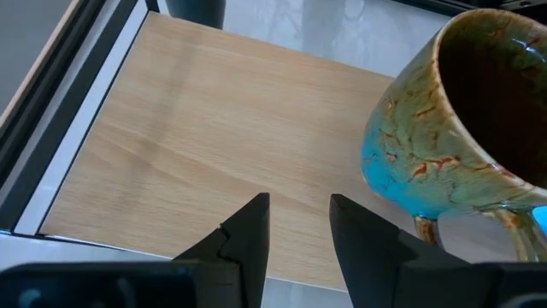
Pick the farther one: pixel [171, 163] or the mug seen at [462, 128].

Pixel [171, 163] is further away.

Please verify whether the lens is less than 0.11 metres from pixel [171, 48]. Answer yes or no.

no

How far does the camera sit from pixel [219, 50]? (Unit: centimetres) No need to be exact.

25 centimetres from the camera.

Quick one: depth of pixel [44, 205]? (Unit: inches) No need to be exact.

I'd say 6 inches.

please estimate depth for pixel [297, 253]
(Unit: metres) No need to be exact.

I'd say 0.20 metres.

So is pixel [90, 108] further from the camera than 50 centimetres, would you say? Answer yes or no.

no

